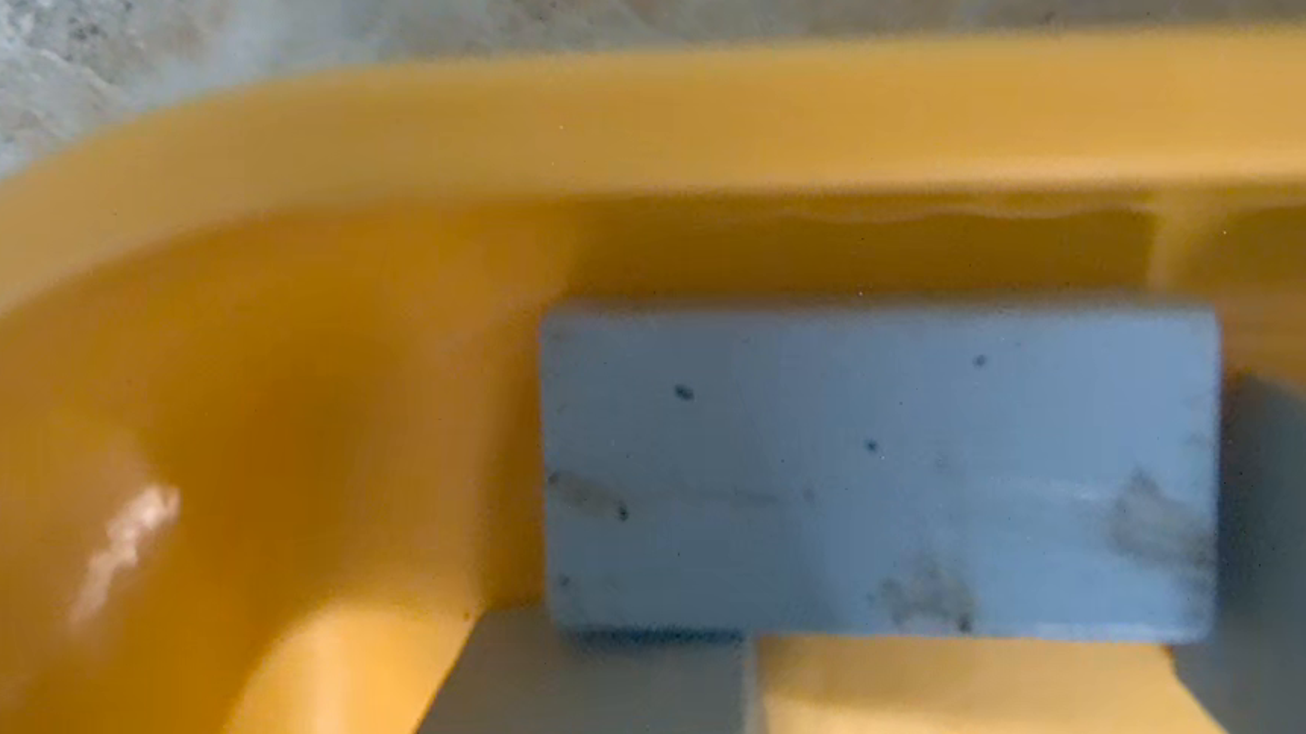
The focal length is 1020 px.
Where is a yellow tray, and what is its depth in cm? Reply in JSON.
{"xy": [111, 514], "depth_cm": 8.3}
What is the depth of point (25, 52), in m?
0.118
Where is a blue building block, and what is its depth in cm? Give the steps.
Position in the image: (941, 470)
Edge pixels: (545, 461), (1215, 475)
Apparent span = sqrt((1215 - 545)**2 + (475 - 461)**2) = 670 px
True span ~ 6.0 cm
Depth = focal length * true span / apparent span = 1020 * 6.0 / 670 = 9.1 cm
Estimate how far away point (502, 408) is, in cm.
11.0
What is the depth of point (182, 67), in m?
0.115
